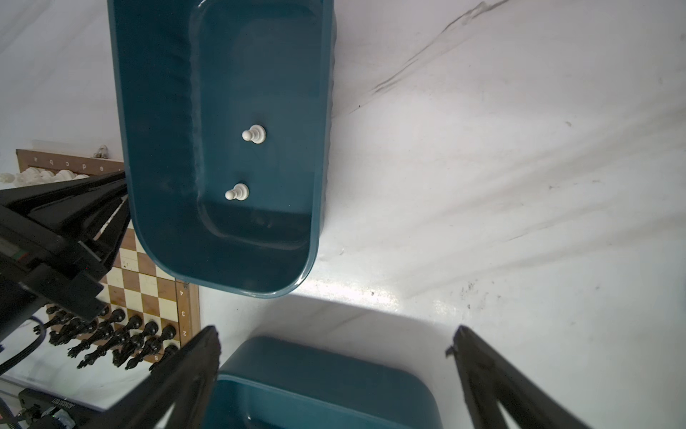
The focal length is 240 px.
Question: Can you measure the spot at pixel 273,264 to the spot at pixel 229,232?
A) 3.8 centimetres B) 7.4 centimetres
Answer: B

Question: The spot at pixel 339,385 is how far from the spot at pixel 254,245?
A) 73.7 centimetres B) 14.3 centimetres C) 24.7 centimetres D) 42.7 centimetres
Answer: B

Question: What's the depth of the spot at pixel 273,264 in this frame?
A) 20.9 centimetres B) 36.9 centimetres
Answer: A

